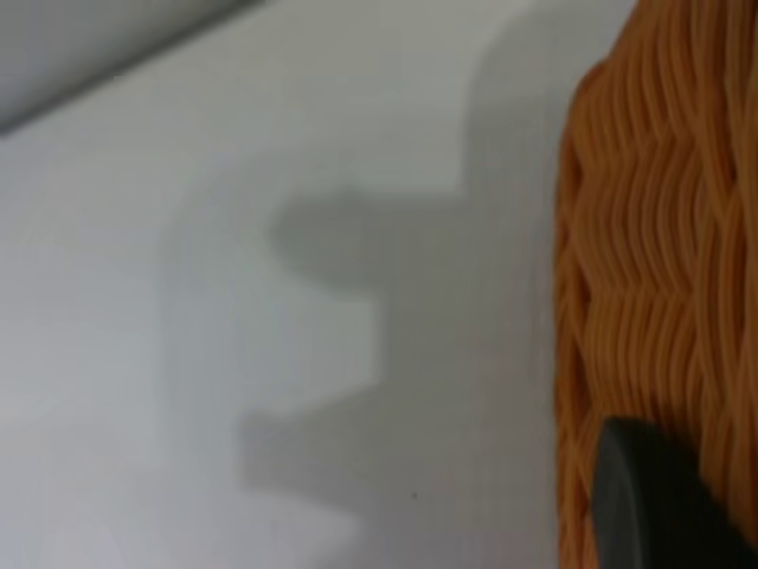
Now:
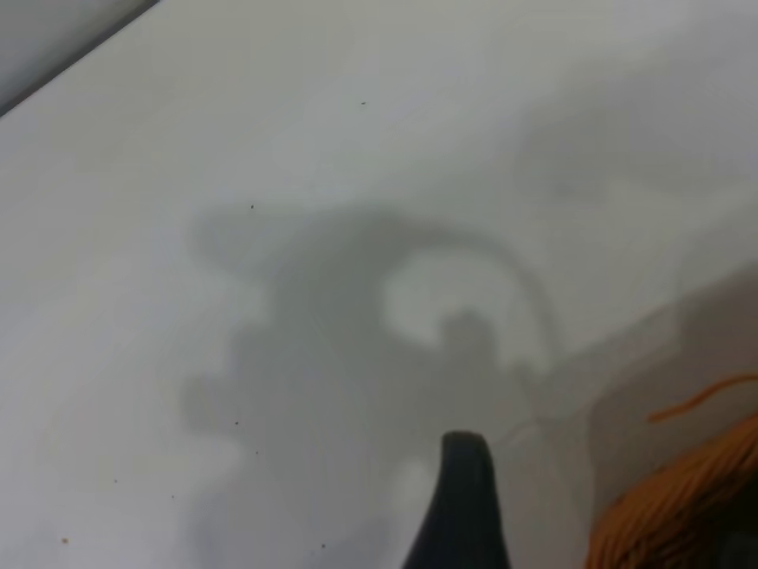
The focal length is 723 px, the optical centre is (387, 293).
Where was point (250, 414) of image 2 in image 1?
[409, 496]
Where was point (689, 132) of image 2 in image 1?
out of view
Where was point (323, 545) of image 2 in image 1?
out of view
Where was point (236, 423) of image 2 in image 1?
[388, 504]
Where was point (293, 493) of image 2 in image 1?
out of view
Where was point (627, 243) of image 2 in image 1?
out of view
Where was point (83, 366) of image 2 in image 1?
[217, 387]
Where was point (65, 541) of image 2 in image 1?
out of view
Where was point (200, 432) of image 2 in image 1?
[341, 504]
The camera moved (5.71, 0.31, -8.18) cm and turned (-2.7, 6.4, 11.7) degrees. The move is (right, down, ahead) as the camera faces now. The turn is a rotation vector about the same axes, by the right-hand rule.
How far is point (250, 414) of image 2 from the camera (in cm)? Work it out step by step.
Same point in image 1: (409, 496)
Lens distortion: small
With the camera's turn undone = (409, 496) rotated by (2.7, -6.4, -11.7) degrees = (366, 459)
Disparity in x = 366 - 250 = 116 px
Pixels from centre = 366 - 387 = -21 px
Depth = (focal length · move right - pixels from centre · move ahead) / disparity = (723 · 5.71 - (-21) · (-8.18)) / 116 = (4128.33 - 171.78) / 116 = 3956.55 / 116 = 34.1 cm
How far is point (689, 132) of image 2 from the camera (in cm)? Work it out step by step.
Same point in image 1: out of view, so can't triangulate
Estimated depth ≈ 36.4 cm
